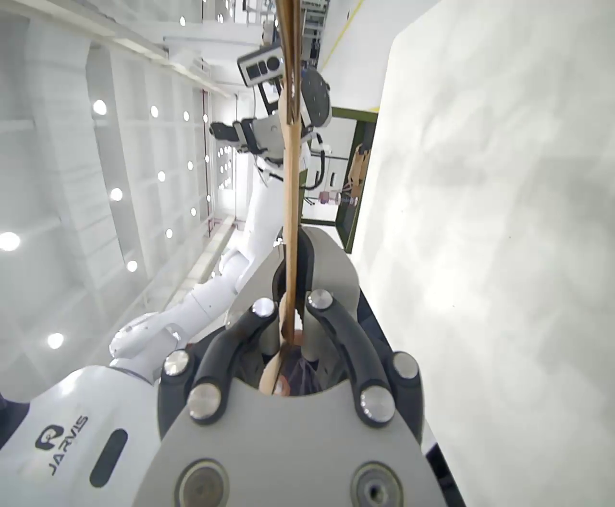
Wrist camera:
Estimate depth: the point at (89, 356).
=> 3729 millimetres.
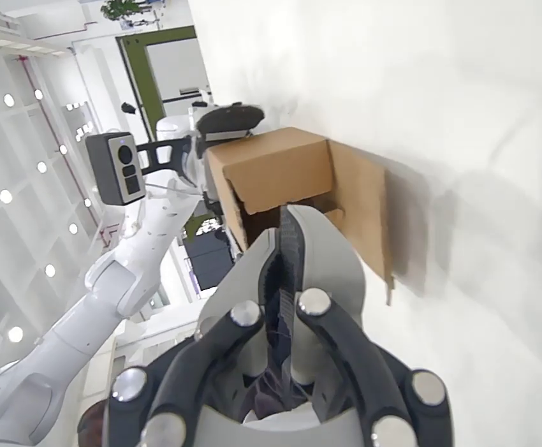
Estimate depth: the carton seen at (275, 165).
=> 206 millimetres.
